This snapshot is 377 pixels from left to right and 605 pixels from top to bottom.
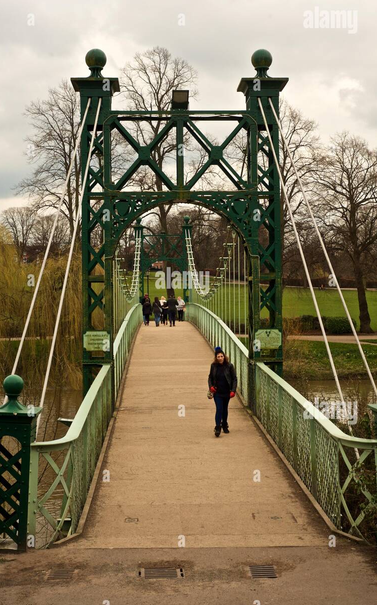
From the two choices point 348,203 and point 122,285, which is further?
point 348,203

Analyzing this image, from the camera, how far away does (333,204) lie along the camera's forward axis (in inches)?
1463

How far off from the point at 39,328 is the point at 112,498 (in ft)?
54.7

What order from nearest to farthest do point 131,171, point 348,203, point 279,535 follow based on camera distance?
point 279,535 < point 131,171 < point 348,203

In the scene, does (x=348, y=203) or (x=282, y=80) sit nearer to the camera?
(x=282, y=80)

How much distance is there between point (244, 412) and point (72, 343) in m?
11.5

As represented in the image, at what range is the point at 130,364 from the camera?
17644mm

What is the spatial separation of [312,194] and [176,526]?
101 ft

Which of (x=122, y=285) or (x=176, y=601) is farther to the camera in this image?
(x=122, y=285)

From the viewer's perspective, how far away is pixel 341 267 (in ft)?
165

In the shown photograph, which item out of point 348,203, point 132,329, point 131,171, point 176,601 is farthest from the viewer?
point 348,203

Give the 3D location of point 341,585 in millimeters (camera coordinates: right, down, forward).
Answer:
(1020, 1886, 5203)

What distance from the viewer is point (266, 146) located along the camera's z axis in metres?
12.1

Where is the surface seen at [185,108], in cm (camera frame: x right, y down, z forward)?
(-4, -298, 1196)

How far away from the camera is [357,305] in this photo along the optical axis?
167 feet

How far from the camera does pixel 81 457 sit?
24.3ft

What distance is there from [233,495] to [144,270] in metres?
31.2

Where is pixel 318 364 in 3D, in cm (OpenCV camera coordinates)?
(511, 245, 3074)

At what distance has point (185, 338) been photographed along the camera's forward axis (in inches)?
921

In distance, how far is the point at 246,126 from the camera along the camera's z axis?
12.0 metres

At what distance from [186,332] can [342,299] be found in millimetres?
15955

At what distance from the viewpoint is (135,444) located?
10.0 meters

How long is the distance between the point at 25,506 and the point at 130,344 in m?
15.1
